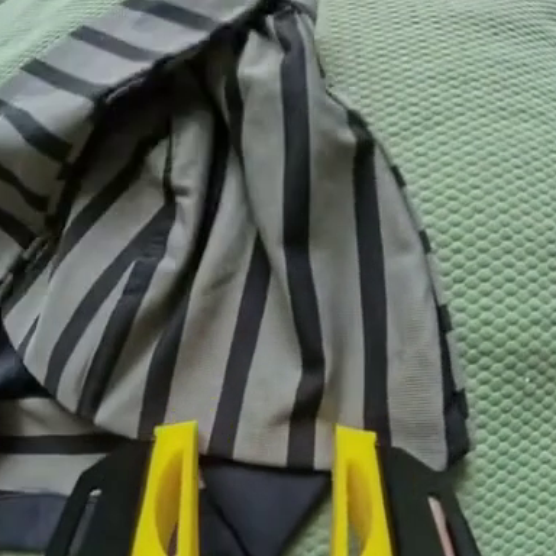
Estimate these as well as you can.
Please tell me whether point (60, 158) or point (104, 400) is farther from the camera. point (60, 158)
If you measured straight from point (7, 212) to point (369, 264) with a ruler, what would you get? In cm, please. No need to be exact. Leave out the unit. 22
Which one's further back, point (5, 225) or point (369, 264)? point (5, 225)
Please determine how far apart point (491, 139) and point (104, 400) are. In cm, please. No need to be exact. Leave out the unit. 26
